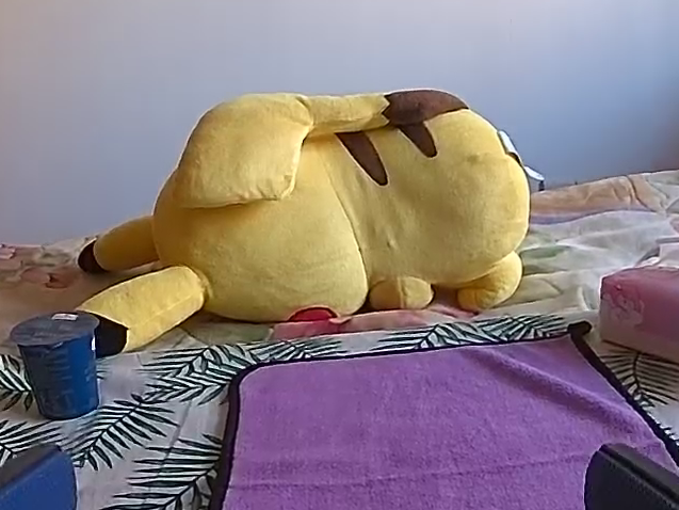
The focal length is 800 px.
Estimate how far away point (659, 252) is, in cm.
88.5
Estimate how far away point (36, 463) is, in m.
0.12
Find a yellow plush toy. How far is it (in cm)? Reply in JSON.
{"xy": [342, 205], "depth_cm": 76.8}
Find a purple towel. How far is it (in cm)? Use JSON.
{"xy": [390, 494], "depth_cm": 44.5}
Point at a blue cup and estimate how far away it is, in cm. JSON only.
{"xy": [59, 359], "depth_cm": 54.2}
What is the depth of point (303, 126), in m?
0.77
